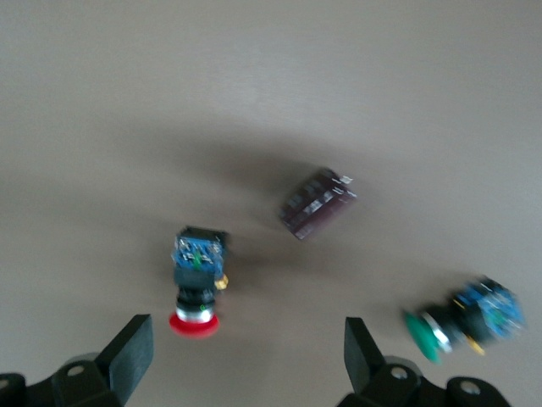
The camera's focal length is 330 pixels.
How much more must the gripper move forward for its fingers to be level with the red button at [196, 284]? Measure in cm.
7.9 centimeters

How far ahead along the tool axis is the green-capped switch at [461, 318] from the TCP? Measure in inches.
3.4 inches

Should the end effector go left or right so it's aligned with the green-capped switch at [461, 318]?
Right

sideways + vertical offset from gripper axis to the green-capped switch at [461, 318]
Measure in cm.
Right: 15.9 centimeters, down: 3.9 centimeters

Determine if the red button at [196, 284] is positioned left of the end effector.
Yes

